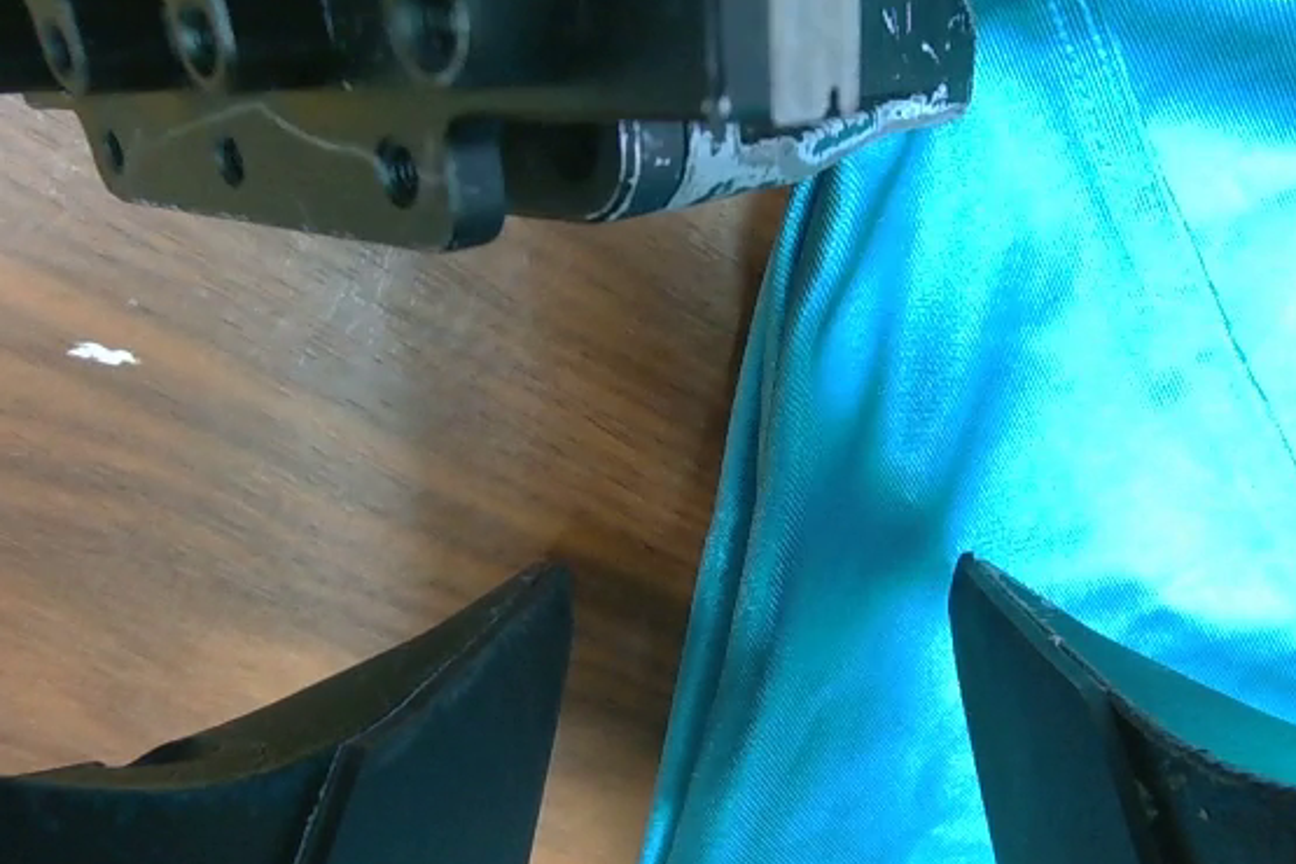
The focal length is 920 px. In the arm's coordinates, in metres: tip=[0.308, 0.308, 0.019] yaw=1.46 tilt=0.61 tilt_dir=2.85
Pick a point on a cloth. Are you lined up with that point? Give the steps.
Cloth: pixel (1138, 332)
Spot straight below the gripper: (754, 569)
Offset right in the image ≈ 0.064 m
Offset up in the image ≈ 0.038 m
Image right, in the arm's axes = (cos(yaw), sin(yaw)) = (cos(1.46), sin(1.46)) = (0.111, 0.994)
Image up, in the arm's axes = (-sin(yaw), cos(yaw)) = (-0.994, 0.111)
Move = offset right × image right + offset up × image up = 0.064 × (0.111, 0.994) + 0.038 × (-0.994, 0.111) = (-0.031, 0.068) m
Target = tip + move = (0.308, 0.308) + (-0.031, 0.068) = (0.277, 0.376) m
Length of the move = √((-0.031)² + 0.068²) = 0.075 m
Lined up (within 0.02 m)? 0.075 ≥ 0.02, so no
